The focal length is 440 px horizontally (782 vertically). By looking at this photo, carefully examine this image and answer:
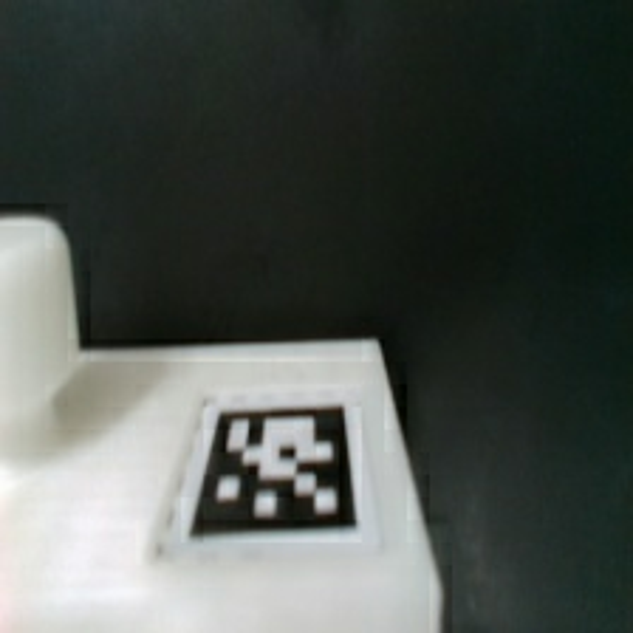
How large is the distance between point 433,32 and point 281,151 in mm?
32

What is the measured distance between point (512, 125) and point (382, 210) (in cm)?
2.7

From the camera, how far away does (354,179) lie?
0.089m

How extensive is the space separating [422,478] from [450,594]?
0.72 inches

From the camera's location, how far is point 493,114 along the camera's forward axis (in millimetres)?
88

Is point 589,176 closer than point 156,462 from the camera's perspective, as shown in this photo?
No

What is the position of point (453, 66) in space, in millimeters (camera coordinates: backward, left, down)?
(-86, -26, -27)

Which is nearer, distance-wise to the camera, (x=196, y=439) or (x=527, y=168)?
(x=196, y=439)

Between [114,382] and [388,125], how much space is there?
5.7 centimetres

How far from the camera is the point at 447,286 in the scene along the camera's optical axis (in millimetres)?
93

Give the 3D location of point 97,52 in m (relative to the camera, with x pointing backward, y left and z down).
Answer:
(-0.084, 0.042, -0.027)

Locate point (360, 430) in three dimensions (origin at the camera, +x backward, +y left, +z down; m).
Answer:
(-0.068, -0.006, 0.010)

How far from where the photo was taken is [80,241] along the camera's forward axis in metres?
0.089

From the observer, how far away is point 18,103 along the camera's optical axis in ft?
0.279

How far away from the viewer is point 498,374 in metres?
0.096

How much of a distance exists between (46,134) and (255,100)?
40 millimetres

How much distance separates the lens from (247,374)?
80 mm

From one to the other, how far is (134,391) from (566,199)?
0.280 feet

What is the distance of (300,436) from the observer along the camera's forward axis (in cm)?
6.8

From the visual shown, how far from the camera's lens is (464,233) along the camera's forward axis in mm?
91
